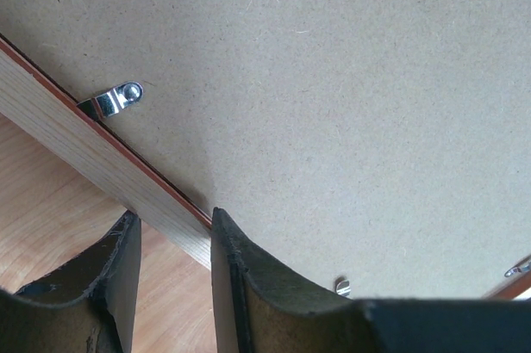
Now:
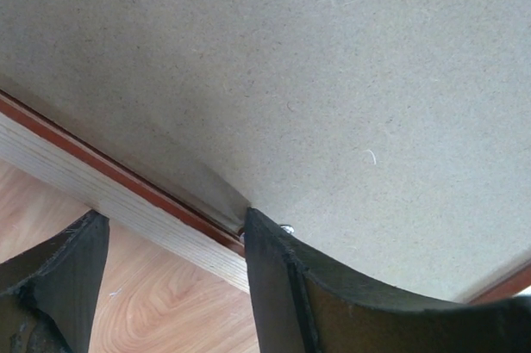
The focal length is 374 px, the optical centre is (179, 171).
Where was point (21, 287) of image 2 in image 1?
on the gripper
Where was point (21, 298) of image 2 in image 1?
on the gripper
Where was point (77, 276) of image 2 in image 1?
on the gripper
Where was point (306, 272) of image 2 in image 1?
on the gripper
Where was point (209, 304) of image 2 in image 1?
hidden
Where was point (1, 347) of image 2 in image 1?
on the gripper
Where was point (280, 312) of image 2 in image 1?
on the gripper
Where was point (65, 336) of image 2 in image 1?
on the gripper
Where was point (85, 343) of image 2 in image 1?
on the gripper
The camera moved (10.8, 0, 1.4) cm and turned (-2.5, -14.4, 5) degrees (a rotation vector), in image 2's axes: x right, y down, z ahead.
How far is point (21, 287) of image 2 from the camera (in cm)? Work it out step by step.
Match in image 1: it moves with the camera, so can't triangulate
Depth ≈ 7.1 cm
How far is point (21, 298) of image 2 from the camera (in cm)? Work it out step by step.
Match in image 1: it moves with the camera, so can't triangulate
Depth ≈ 6.5 cm
